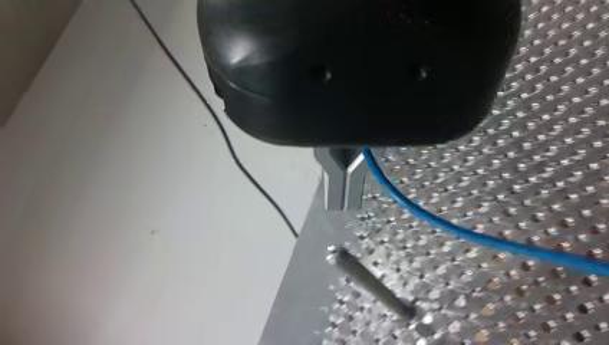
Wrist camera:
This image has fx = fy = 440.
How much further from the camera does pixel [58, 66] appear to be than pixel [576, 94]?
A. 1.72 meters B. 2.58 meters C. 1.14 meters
A
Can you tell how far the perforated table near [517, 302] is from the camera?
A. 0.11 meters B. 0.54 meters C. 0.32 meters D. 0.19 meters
C
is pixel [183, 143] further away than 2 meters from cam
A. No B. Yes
A
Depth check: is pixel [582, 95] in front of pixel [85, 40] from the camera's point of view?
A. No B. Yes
B
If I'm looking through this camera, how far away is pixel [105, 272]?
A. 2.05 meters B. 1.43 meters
B
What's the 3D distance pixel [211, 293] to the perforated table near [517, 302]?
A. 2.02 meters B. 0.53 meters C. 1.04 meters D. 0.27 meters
C
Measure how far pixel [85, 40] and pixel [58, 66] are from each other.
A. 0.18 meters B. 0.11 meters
A
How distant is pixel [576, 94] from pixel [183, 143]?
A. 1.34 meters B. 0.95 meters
A
